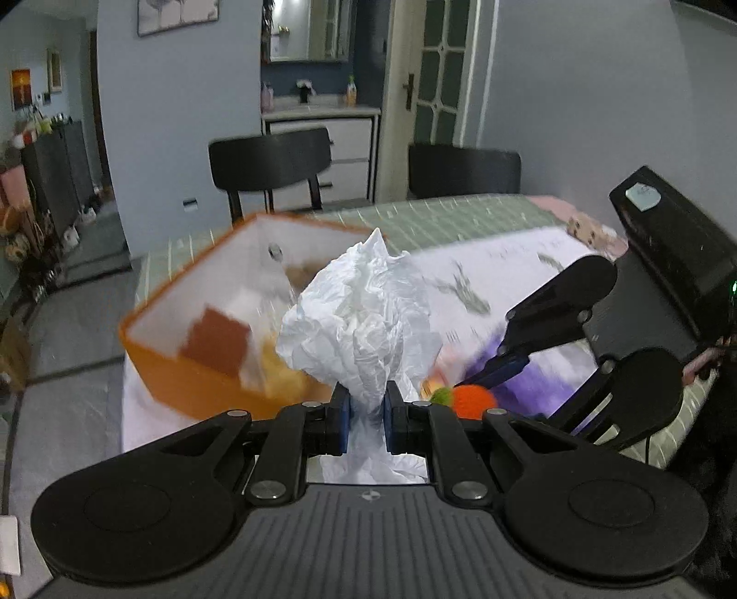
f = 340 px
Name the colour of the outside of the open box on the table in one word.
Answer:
Orange
checking depth order, the point at column 368, row 163 or the brown block at pixel column 217, row 341 nearer the camera?
Answer:
The brown block at pixel column 217, row 341.
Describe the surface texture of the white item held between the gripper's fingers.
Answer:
It is crumpled and covered in wrinkles.
Between the crumpled white tissue at pixel column 364, row 323 and the orange box at pixel column 184, row 369, how much farther out is the latter? (in centimeters)
Answer:
11.8 centimeters.
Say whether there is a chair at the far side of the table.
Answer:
Yes, there is a chair at the far side of the table.
